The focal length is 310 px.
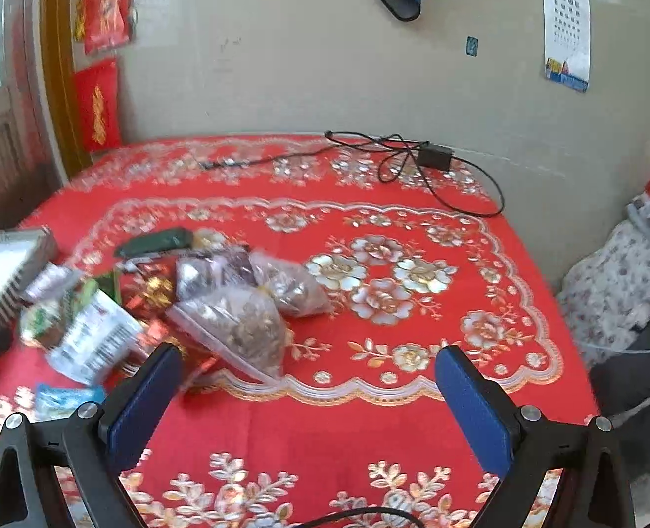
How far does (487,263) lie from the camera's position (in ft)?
1.07

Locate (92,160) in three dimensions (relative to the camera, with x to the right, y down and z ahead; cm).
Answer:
(-68.1, -30.9, 66.9)

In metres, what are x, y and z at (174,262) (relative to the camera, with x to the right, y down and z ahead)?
(-0.136, -0.002, 0.254)

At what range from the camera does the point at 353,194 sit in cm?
43.1

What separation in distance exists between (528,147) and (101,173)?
1028 mm

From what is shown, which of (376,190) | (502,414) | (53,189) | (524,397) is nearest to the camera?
(502,414)

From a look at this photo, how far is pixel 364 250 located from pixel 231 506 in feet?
0.90

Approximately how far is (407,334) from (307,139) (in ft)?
1.64

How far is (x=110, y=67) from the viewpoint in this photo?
0.50 meters

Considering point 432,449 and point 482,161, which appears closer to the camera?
point 432,449

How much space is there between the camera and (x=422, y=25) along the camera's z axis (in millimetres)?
484

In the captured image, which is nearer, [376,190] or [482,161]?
[376,190]

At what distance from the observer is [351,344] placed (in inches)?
9.46

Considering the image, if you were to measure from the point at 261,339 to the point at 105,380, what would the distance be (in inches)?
5.55

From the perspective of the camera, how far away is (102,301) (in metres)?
0.21

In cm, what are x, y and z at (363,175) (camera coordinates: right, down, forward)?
(6.4, -14.4, 48.3)

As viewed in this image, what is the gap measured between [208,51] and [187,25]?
0.292 feet

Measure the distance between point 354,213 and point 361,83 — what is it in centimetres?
38.3

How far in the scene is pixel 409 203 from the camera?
0.42m

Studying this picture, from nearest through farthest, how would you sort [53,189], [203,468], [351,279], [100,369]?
[203,468]
[100,369]
[351,279]
[53,189]

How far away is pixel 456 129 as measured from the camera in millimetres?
633

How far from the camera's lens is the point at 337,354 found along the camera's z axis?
0.23 meters

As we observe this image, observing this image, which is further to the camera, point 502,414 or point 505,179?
point 505,179
